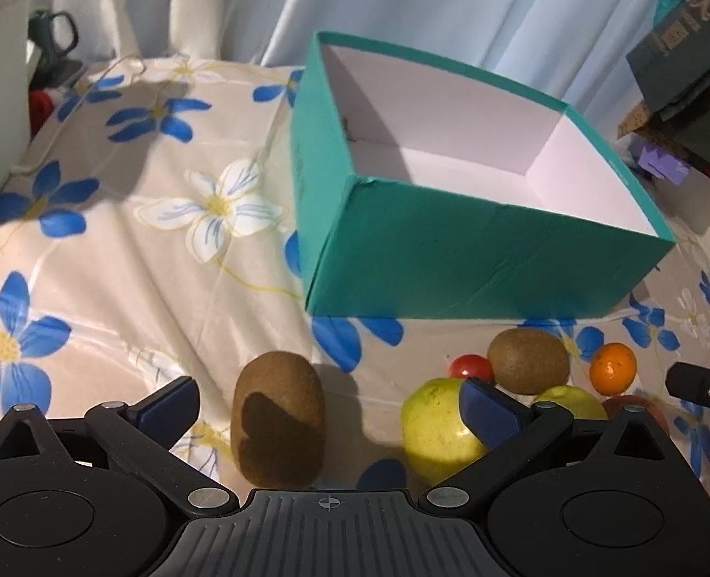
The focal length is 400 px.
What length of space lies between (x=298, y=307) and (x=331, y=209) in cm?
7.8

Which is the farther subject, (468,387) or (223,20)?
(223,20)

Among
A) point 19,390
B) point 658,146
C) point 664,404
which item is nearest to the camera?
point 19,390

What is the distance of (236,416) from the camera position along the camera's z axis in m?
0.176

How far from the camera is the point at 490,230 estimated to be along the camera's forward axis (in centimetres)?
20.3

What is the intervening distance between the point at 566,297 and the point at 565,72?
0.487m

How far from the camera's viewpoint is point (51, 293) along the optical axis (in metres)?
0.202

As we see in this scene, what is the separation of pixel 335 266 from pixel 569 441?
0.153 metres

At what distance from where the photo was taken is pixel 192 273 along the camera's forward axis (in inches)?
9.56

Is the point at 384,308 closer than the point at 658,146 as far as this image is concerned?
Yes

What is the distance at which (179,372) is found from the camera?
20.0cm

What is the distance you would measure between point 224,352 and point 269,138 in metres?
0.215

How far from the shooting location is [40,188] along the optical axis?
0.244 meters

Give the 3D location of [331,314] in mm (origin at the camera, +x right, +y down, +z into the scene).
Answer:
(-15, 16, 253)

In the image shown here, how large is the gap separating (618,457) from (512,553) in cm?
3.6

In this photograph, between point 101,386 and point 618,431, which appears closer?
point 618,431

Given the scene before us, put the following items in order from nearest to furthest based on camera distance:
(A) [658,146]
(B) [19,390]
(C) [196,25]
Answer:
(B) [19,390] < (C) [196,25] < (A) [658,146]

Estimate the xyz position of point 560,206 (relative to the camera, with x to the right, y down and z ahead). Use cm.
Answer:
(22.5, -8.7, 39.6)

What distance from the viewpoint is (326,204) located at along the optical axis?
0.206 metres

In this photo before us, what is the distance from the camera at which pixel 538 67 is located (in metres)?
0.534

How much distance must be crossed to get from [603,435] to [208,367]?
0.193m

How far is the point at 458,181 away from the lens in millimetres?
389

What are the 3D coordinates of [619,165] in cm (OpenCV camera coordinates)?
(25.5, -11.5, 31.5)
